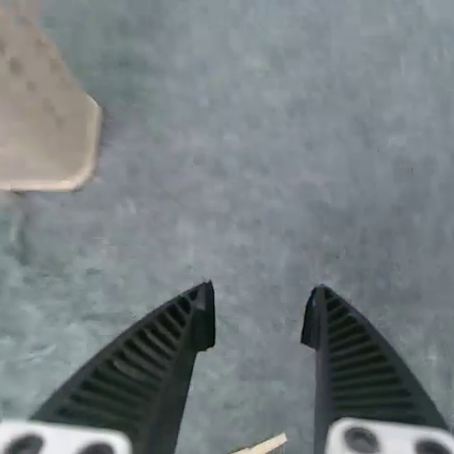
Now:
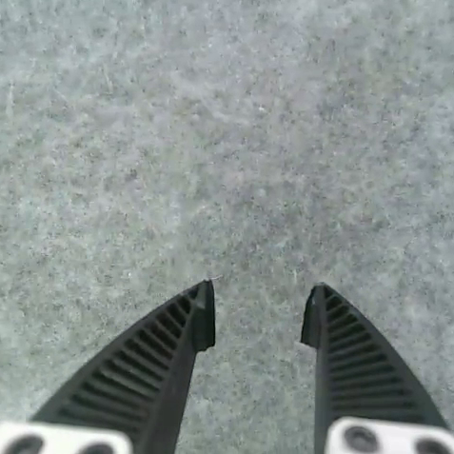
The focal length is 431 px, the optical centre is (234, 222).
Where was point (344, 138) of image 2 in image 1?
[413, 223]
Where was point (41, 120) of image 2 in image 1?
[210, 164]
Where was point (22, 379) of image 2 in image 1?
hidden
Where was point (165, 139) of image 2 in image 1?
[290, 196]
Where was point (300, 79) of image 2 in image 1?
[390, 177]
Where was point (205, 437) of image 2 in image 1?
[279, 399]
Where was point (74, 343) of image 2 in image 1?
hidden
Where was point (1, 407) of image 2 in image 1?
hidden
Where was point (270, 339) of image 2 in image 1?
hidden
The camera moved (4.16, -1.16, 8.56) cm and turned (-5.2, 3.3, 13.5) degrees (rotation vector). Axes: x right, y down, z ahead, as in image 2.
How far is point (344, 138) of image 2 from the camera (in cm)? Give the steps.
In image 1: (413, 223)
Lens distortion: small
Corrected for the turn = (413, 223) rotated by (5.2, -3.3, -13.5) degrees = (377, 146)
Shift in x = 377 - 344 = 33 px
Pixels from centre = 377 - 234 = 143 px
Depth = (focal length * move right - pixels from centre * move ahead) / shift = (431 * 4.16 - 143 * 8.56) / 33 = (1792.96 - 1224.08) / 33 = 568.88 / 33 = 17.2 cm
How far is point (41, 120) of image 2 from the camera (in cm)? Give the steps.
In image 1: (210, 164)
Lens distortion: small
Corrected for the turn = (210, 164) rotated by (5.2, -3.3, -13.5) degrees = (167, 134)
Shift in x = 167 - 41 = 126 px
Pixels from centre = 167 - 234 = -67 px
Depth = (focal length * move right - pixels from centre * move ahead) / shift = (431 * 4.16 - (-67) * 8.56) / 126 = (1792.96 - (-573.52)) / 126 = 2366.48 / 126 = 18.8 cm
